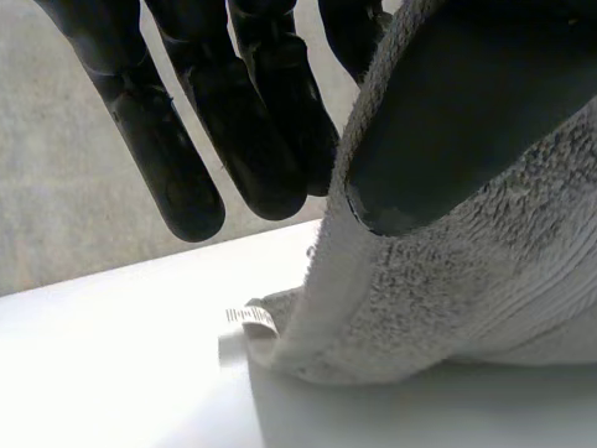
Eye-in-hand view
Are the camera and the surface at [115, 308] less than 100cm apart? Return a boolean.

True

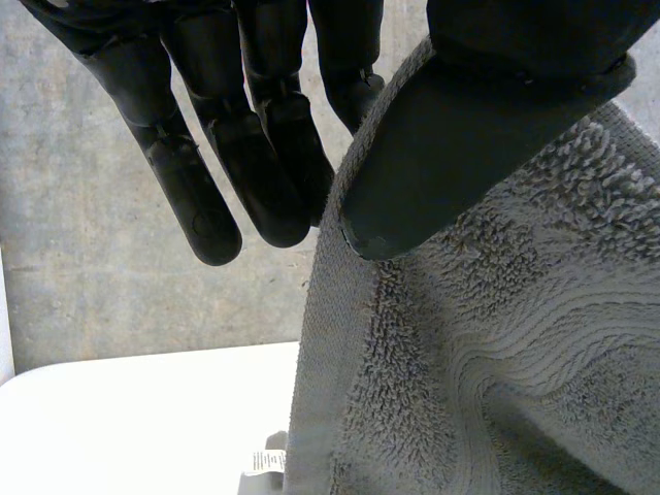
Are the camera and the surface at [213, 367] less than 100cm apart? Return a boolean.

True

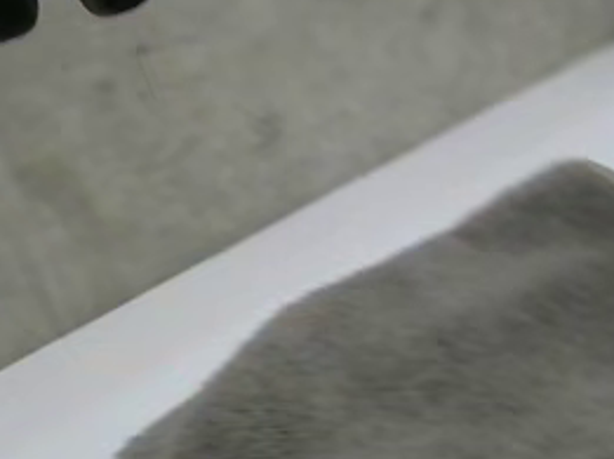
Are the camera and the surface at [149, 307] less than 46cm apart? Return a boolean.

False

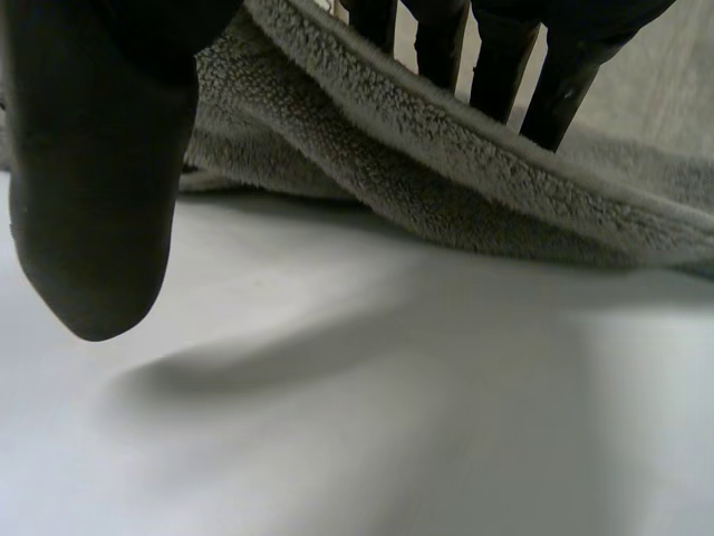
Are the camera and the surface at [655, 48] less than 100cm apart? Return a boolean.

True

